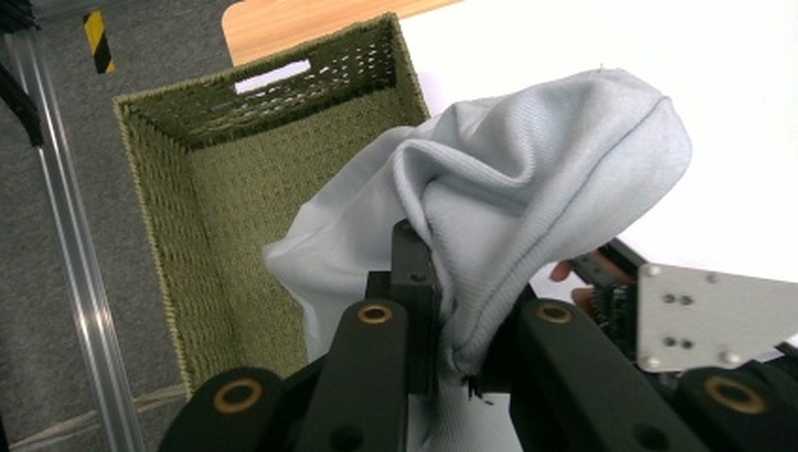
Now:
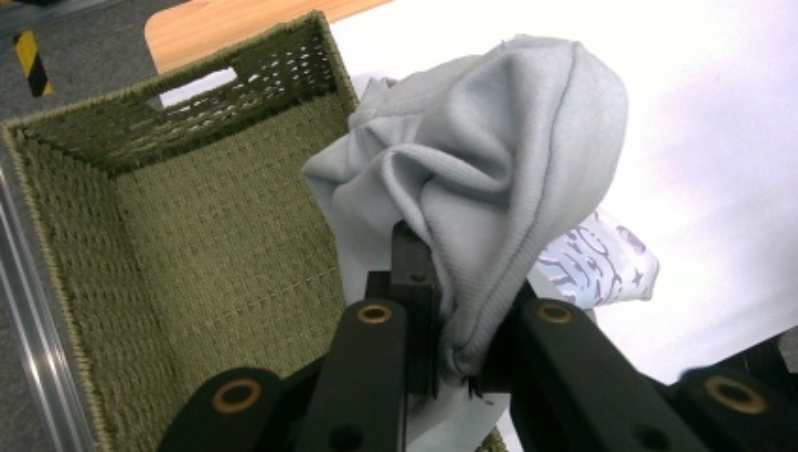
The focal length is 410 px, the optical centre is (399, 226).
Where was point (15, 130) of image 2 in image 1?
[123, 106]
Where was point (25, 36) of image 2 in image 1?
[94, 16]
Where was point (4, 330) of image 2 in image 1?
[59, 287]
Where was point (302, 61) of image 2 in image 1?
[369, 56]
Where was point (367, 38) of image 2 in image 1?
[427, 38]
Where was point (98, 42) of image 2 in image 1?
[159, 24]
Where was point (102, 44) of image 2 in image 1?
[162, 26]
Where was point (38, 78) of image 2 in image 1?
[103, 56]
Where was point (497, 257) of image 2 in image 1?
moved
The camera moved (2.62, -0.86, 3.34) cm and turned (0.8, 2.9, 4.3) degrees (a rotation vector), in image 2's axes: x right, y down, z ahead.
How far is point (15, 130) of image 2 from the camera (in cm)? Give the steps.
Match in image 1: (123, 106)
Lens distortion: small
Corrected for the turn = (123, 106) rotated by (-0.8, -2.9, -4.3) degrees = (84, 130)
Parallax in x = 84 - 15 = 69 px
Pixels from centre = 84 - 399 = -315 px
Depth = (focal length * move right - pixels from centre * move ahead) / parallax = (410 * 2.62 - (-315) * 3.34) / 69 = (1074.2 - (-1052.1)) / 69 = 2126.3 / 69 = 30.8 cm
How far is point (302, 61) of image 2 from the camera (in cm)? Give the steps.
Match in image 1: (369, 56)
Lens distortion: small
Corrected for the turn = (369, 56) rotated by (-0.8, -2.9, -4.3) degrees = (336, 65)
Parallax in x = 336 - 302 = 34 px
Pixels from centre = 336 - 399 = -63 px
Depth = (focal length * move right - pixels from centre * move ahead) / parallax = (410 * 2.62 - (-63) * 3.34) / 34 = (1074.2 - (-210.42)) / 34 = 1284.62 / 34 = 37.8 cm
